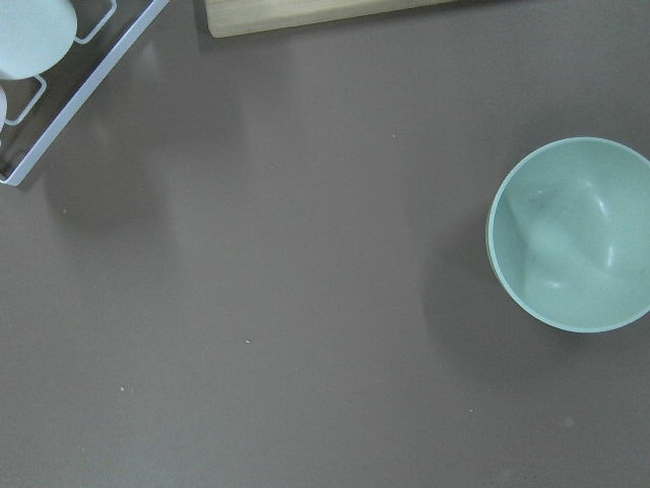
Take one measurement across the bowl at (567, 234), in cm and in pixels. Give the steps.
Physical span ~ 13.6 cm
Edges: (568, 138), (568, 329)
Span in the image = 329 - 138 = 191 px
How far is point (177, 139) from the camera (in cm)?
39.3
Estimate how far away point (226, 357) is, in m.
0.387
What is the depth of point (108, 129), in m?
0.394
